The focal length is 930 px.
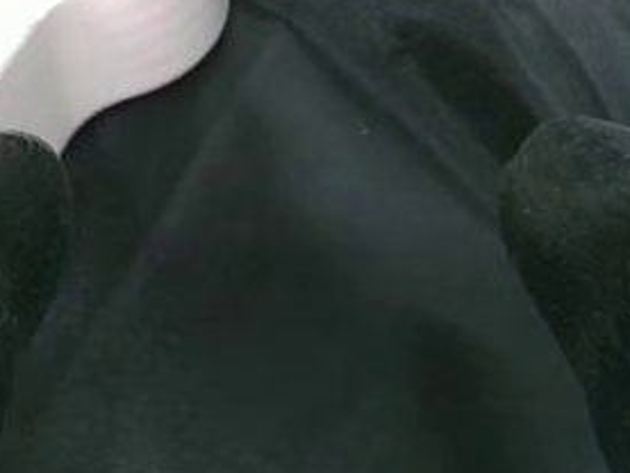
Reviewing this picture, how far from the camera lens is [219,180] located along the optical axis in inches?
6.21

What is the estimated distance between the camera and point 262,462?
0.131m

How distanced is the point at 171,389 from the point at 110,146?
0.049 metres

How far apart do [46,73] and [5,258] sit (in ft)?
0.269

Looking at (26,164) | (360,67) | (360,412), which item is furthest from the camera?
(360,67)

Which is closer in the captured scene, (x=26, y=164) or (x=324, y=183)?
(x=26, y=164)

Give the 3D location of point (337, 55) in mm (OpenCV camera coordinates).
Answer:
(4, -35, 174)

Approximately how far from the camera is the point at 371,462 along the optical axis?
0.430 feet

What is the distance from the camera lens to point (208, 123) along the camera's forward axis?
0.542 feet

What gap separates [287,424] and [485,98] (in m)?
0.072

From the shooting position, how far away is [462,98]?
6.67 inches

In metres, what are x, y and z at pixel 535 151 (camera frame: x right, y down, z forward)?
(0.023, -0.009, 0.101)

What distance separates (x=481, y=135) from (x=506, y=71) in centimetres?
1.6

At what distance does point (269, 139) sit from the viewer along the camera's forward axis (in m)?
0.163

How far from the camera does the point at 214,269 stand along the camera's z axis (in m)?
0.148

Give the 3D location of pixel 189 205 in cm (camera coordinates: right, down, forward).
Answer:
(-2.1, -0.5, 15.5)

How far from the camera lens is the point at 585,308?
0.088m

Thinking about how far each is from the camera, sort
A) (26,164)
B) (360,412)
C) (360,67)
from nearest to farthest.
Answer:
1. (26,164)
2. (360,412)
3. (360,67)

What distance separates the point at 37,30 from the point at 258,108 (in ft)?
0.140

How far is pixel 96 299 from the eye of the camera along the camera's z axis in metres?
0.144

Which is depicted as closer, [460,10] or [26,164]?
[26,164]

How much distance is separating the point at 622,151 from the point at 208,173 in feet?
0.288
